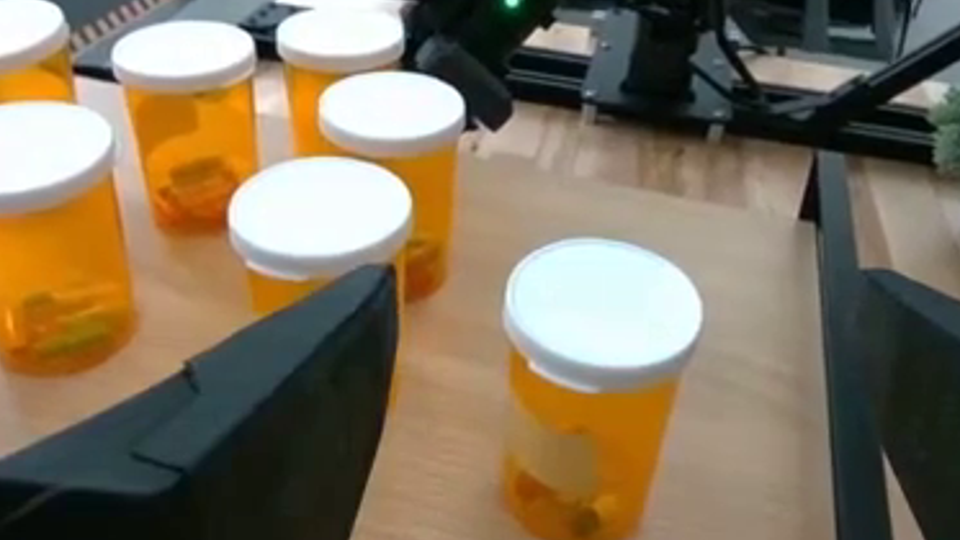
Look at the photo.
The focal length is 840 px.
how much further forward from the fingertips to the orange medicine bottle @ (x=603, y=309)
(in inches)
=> 2.7
